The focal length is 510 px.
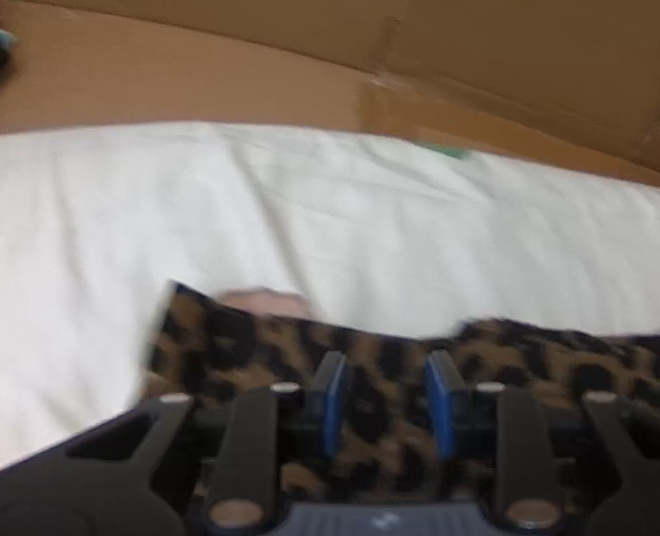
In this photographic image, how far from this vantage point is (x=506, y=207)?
27.0cm

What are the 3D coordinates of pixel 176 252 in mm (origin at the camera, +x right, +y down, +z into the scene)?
(-72, -6, 229)

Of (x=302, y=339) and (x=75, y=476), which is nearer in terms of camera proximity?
(x=75, y=476)

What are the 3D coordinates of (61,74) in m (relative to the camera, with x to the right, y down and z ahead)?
(-0.175, -0.117, 0.272)

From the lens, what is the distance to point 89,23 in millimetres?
276

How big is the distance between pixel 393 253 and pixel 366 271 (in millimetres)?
18

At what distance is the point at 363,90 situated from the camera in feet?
1.02

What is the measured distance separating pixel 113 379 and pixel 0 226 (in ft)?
0.33

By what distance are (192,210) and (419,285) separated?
0.12 metres

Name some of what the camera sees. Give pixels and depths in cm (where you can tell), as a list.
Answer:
- cream sheet (49,242): 21.9 cm
- leopard-print garment (561,365)

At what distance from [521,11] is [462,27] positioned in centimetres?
3.7

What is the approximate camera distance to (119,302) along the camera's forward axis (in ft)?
0.70

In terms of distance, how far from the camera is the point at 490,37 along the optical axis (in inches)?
10.39

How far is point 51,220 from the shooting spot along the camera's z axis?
22.3 centimetres

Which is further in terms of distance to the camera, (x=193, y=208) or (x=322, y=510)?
(x=193, y=208)

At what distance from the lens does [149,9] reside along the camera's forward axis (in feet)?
0.88

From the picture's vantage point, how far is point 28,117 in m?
0.26

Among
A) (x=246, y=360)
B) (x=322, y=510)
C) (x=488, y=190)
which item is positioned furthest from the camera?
(x=488, y=190)
